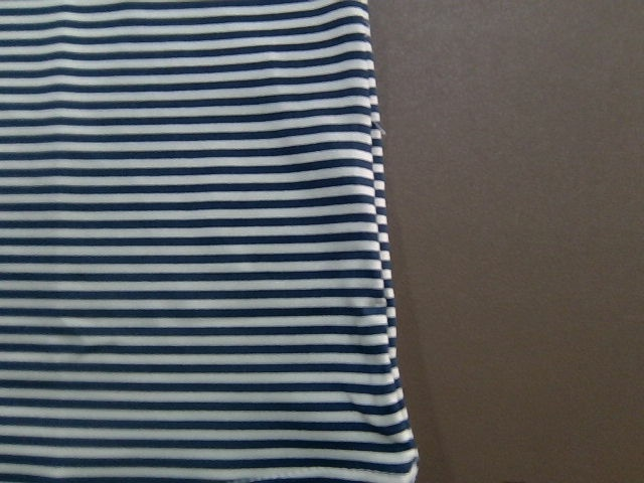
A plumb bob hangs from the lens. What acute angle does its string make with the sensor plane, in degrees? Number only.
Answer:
84
